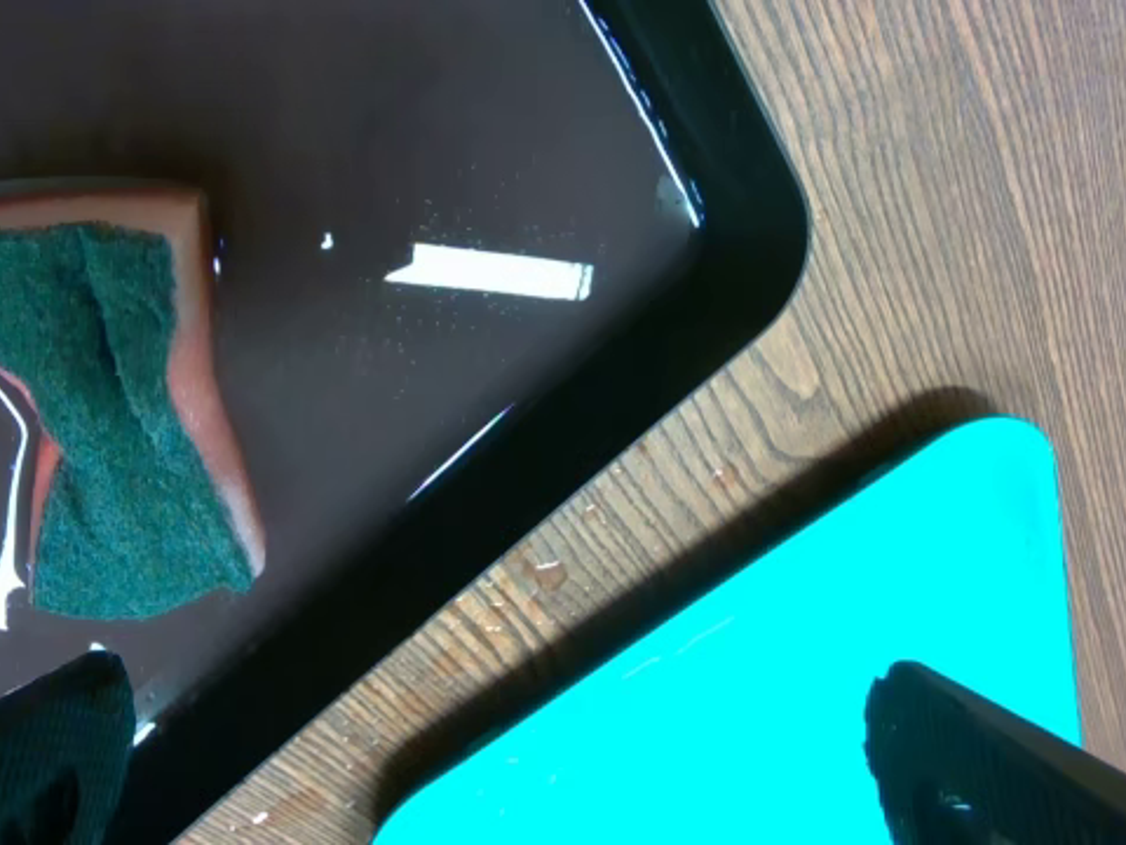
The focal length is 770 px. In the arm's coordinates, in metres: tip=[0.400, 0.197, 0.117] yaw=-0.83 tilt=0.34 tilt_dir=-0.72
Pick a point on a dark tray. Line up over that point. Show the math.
Dark tray: at (392, 125)
Where the gripper would land: (347, 376)
Gap right in the image ~ 0.014 m
Gap up in the image ~ 0.062 m
Image right, in the arm's axes = (cos(yaw), sin(yaw)) = (cos(-0.83), sin(-0.83)) = (0.675, -0.738)
Image up, in the arm's axes = (-sin(yaw), cos(yaw)) = (0.738, 0.675)
Move = gap right * image right + gap up * image up = 0.014 * (0.675, -0.738) + 0.062 * (0.738, 0.675) = (0.055, 0.032) m
Goal = tip + move = (0.400, 0.197) + (0.055, 0.032) = (0.455, 0.229) m
Distance to move = sqrt(0.055**2 + 0.032**2) = 0.064 m
Lined up before moving (within 0.02 m)? 0.064 >= 0.02, so no
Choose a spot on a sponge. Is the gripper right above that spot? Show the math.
Sponge: at (59, 273)
Where the gripper would land: (347, 376)
Gap right in the image ~ -0.055 m
Gap up in the image ~ 0.037 m
Image right, in the arm's axes = (cos(yaw), sin(yaw)) = (cos(-0.83), sin(-0.83)) = (0.675, -0.738)
Image up, in the arm's axes = (-sin(yaw), cos(yaw)) = (0.738, 0.675)
Move = gap right * image right + gap up * image up = -0.055 * (0.675, -0.738) + 0.037 * (0.738, 0.675) = (-0.010, 0.066) m
Goal = tip + move = (0.400, 0.197) + (-0.010, 0.066) = (0.390, 0.263) m
Distance to move = sqrt((-0.010)**2 + 0.066**2) = 0.067 m
Lined up (within 0.02 m)? 0.067 >= 0.02, so no
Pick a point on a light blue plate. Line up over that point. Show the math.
Light blue plate: at (695, 747)
Where the gripper would land: (347, 376)
Gap right in the image ~ 0.130 m
Gap up in the image ~ -0.178 m
Image right, in the arm's axes = (cos(yaw), sin(yaw)) = (cos(-0.83), sin(-0.83)) = (0.675, -0.738)
Image up, in the arm's axes = (-sin(yaw), cos(yaw)) = (0.738, 0.675)
Move = gap right * image right + gap up * image up = 0.130 * (0.675, -0.738) + (-0.178) * (0.738, 0.675) = (-0.044, -0.216) m
Goal = tip + move = (0.400, 0.197) + (-0.044, -0.216) = (0.356, -0.019) m
Distance to move = sqrt((-0.044)**2 + (-0.216)**2) = 0.220 m
Lined up before moving (within 0.02 m)? 0.220 >= 0.02, so no
